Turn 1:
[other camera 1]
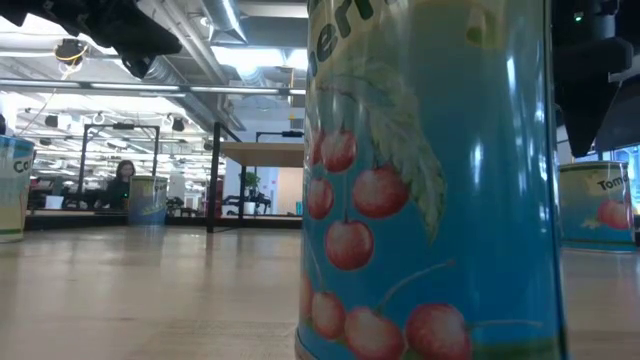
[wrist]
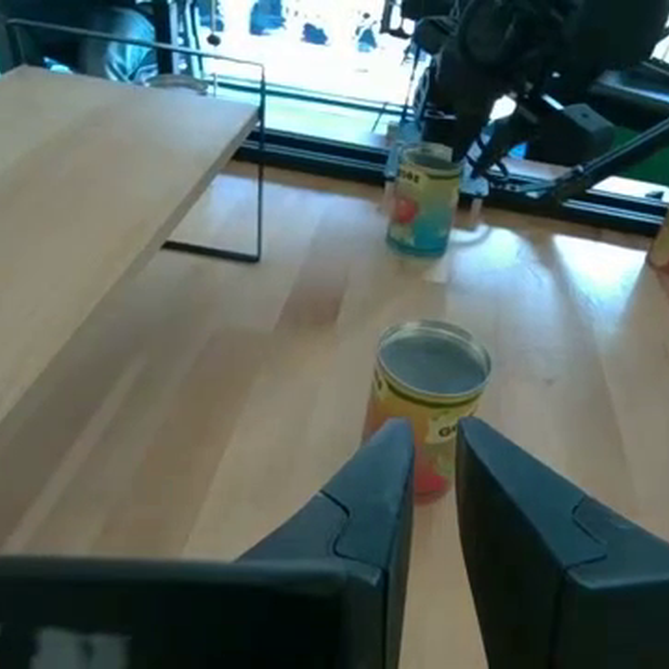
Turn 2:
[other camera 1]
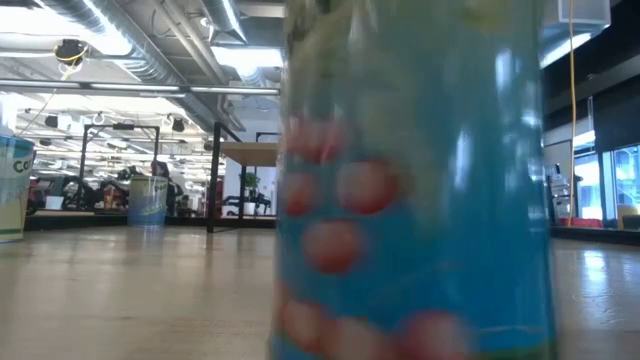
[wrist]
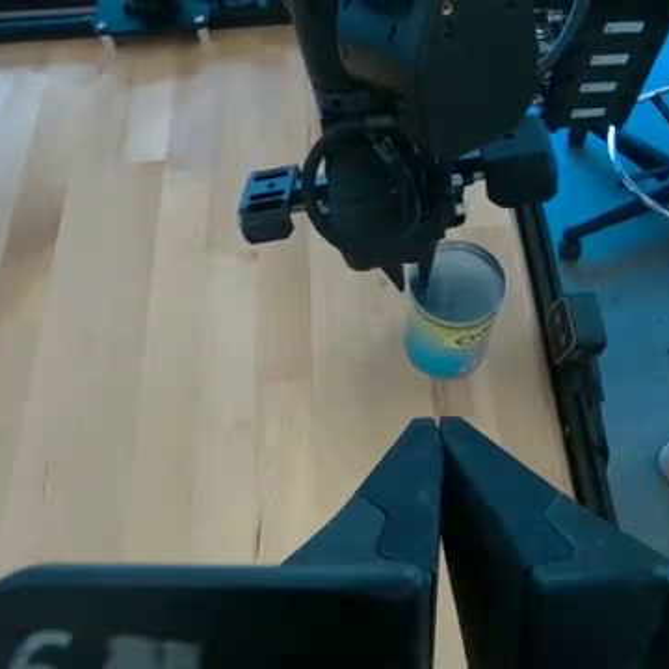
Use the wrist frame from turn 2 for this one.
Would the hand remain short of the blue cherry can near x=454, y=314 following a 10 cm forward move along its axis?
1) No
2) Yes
2) Yes

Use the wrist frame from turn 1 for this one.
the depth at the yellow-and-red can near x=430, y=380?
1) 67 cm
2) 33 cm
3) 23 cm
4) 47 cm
2) 33 cm

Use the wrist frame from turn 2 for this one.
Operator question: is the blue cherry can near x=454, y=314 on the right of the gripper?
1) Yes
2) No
1) Yes

